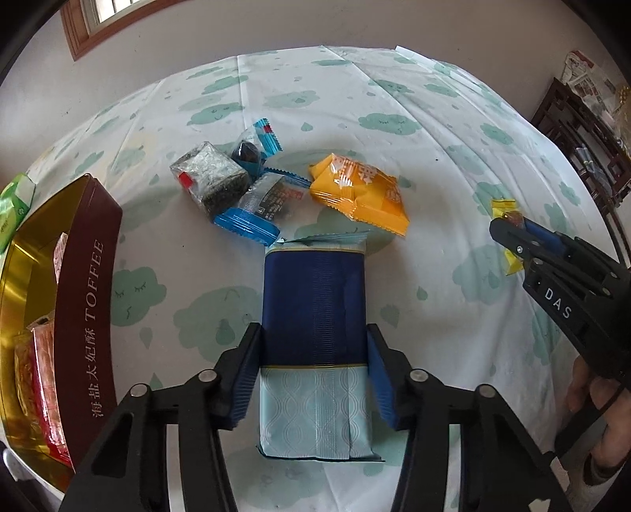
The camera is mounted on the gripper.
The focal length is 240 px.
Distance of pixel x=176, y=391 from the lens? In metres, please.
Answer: 0.069 metres
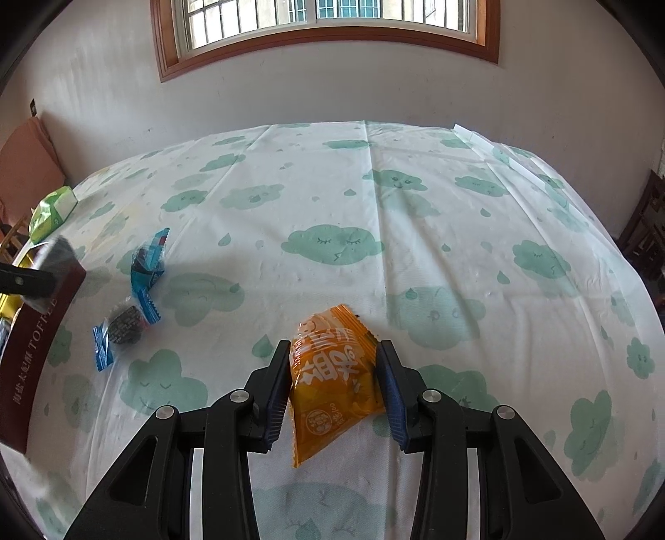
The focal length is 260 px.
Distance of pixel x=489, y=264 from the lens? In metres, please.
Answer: 0.167 metres
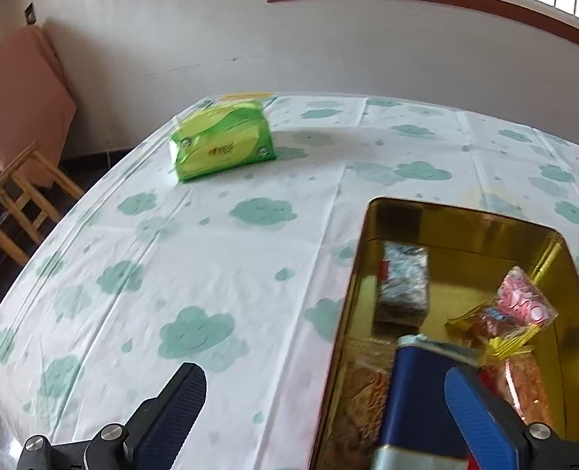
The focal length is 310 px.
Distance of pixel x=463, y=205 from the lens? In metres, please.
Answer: 0.299 metres
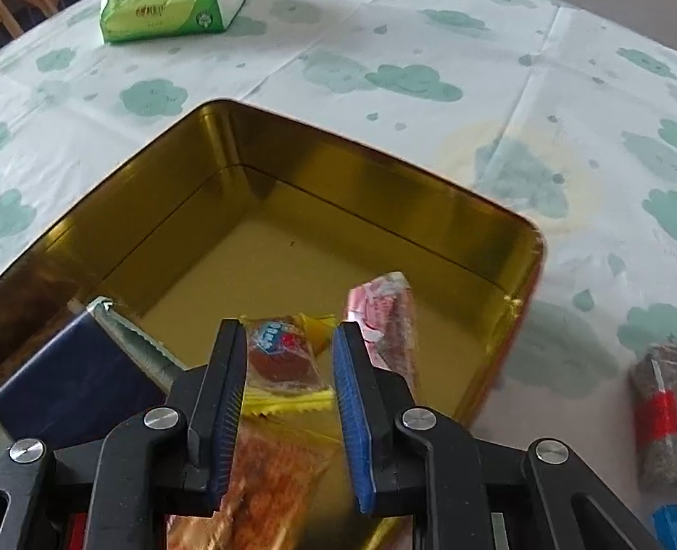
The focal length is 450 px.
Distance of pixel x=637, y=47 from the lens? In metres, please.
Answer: 0.336 metres
